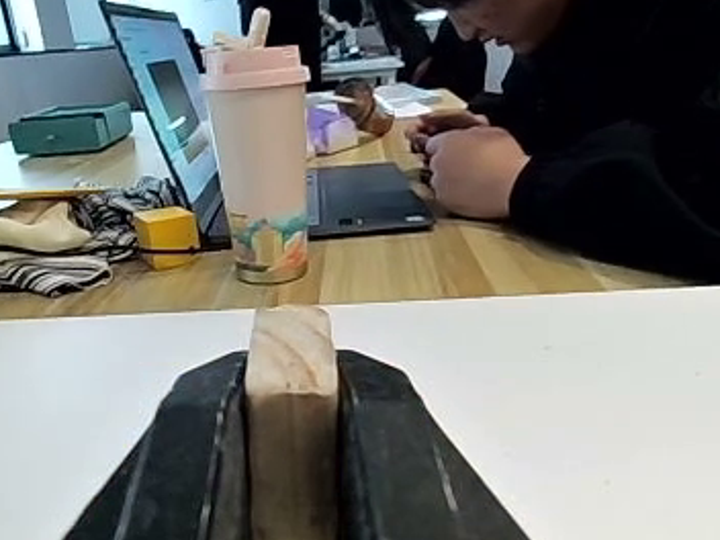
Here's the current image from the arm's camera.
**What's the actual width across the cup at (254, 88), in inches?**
2.7 in or so.

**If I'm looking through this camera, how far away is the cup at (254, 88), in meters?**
About 0.454 m.

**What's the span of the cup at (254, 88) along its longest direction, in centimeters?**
17.5 cm, roughly.

